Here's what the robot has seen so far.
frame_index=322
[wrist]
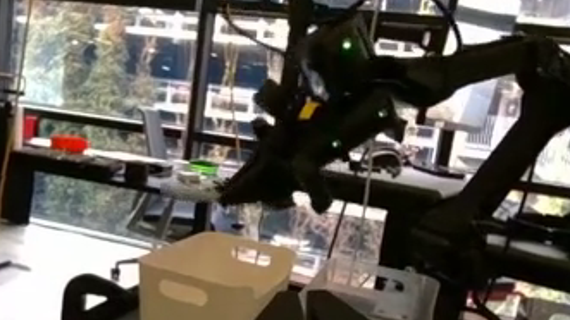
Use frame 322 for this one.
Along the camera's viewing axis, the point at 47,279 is 2.9 metres out.
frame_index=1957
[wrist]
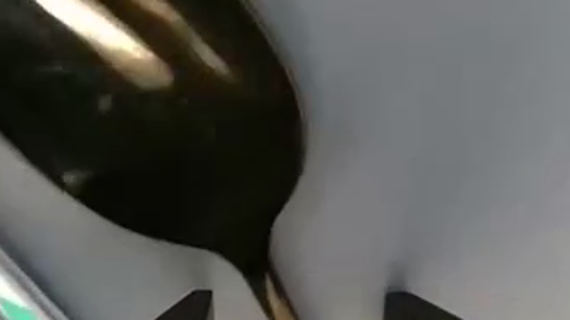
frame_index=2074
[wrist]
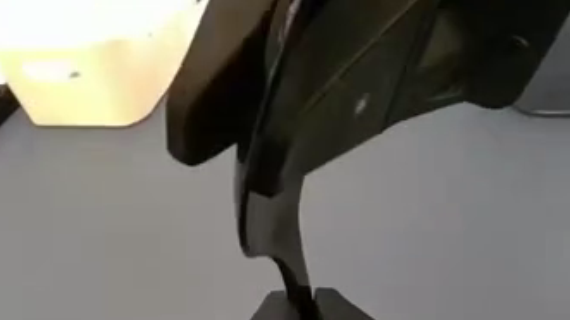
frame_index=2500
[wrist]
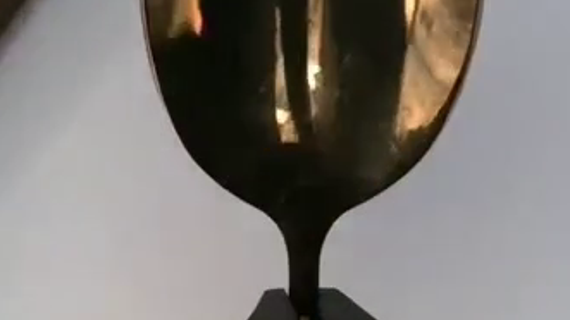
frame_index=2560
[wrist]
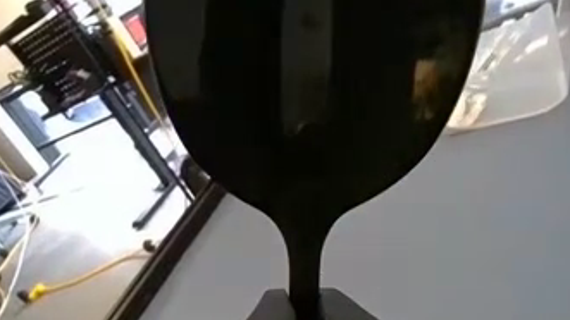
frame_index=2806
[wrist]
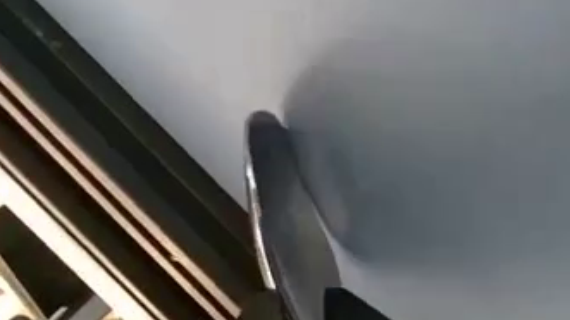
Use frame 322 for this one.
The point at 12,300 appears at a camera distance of 2.6 metres.
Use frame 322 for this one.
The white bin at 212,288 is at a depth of 0.6 metres.
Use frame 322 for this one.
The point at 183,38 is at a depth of 3.5 metres.
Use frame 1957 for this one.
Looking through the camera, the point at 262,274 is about 0.1 metres away.
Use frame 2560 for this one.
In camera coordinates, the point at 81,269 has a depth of 2.9 metres.
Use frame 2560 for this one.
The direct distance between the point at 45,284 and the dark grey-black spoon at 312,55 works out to 3.3 metres.
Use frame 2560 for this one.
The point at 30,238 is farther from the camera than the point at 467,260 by 3.5 metres.
